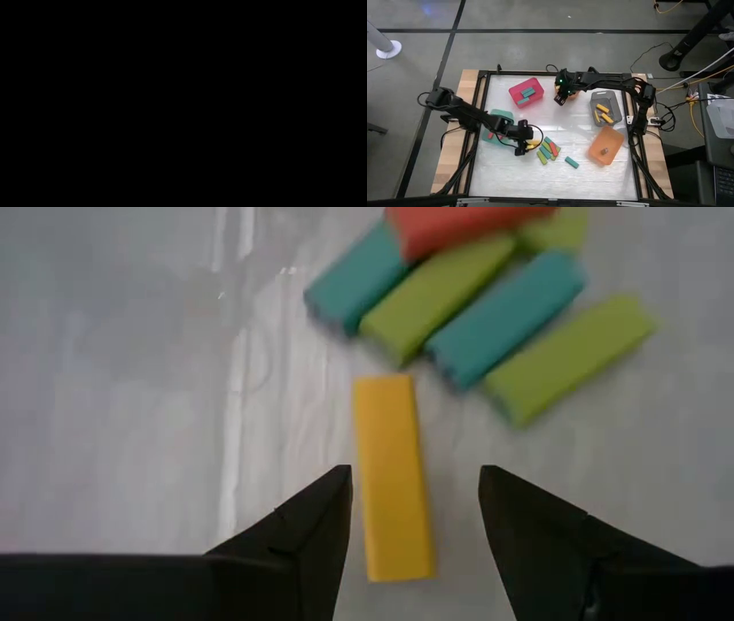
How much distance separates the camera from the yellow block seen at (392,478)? Depth: 5.2 inches.
